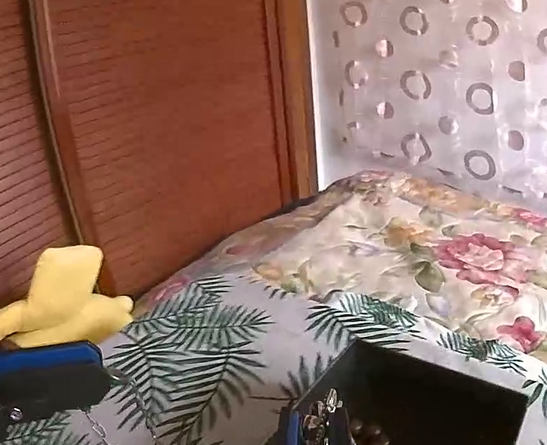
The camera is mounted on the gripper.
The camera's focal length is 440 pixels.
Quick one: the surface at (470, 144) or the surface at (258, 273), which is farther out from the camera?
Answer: The surface at (470, 144)
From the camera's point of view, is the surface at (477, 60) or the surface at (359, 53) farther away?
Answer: The surface at (359, 53)
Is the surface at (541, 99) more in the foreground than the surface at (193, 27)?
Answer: No
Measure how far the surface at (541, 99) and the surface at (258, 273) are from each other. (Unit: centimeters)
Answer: Approximately 150 centimetres
